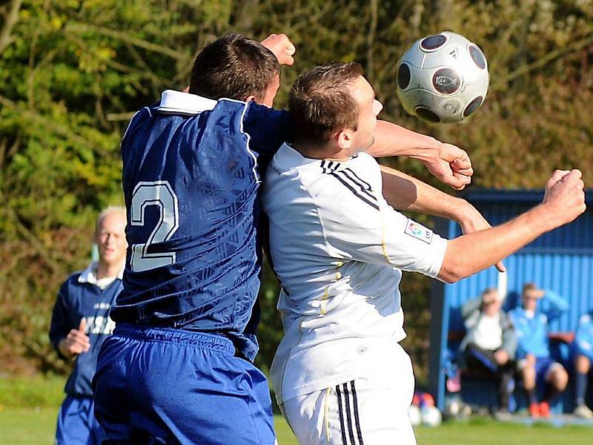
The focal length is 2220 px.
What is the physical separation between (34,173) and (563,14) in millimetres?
8981

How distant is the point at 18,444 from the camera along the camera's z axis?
1828 centimetres

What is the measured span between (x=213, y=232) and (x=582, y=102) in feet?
85.7

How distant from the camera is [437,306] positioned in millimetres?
24312

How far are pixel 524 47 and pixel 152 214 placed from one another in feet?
92.0

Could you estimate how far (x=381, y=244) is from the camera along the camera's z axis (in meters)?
7.16

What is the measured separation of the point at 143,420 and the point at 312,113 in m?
1.13

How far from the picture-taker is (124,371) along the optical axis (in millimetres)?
6922

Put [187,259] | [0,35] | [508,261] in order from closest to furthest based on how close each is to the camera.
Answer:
[187,259]
[508,261]
[0,35]

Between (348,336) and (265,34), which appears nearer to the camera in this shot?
(348,336)

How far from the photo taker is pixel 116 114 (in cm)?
3303

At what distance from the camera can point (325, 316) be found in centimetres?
762

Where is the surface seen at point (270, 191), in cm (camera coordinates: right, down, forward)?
(-8, -10, 734)

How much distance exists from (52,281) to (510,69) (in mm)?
8381

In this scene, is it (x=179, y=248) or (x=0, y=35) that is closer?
(x=179, y=248)

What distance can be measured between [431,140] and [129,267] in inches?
57.8

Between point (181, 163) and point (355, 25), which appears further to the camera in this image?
point (355, 25)

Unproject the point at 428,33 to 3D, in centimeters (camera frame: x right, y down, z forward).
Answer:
(185, -265, 3103)

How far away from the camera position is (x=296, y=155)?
24.0 feet

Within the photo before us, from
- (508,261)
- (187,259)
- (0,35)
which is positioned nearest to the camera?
(187,259)

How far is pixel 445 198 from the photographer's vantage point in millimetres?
8016

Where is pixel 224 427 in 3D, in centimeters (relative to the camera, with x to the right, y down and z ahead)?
(-22, 63, 684)

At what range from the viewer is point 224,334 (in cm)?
704
